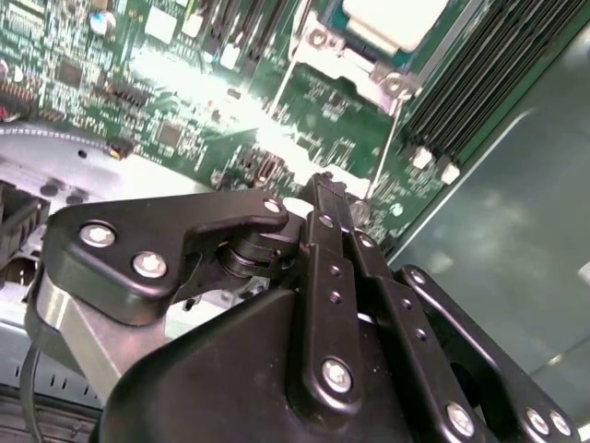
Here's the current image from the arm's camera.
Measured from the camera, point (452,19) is eighteen centimetres away.
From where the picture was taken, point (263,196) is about twelve centimetres away.
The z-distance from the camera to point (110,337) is seven centimetres.
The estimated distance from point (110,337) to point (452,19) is twenty centimetres.
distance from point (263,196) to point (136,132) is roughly thirteen centimetres
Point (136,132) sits twenty-one centimetres from the camera.
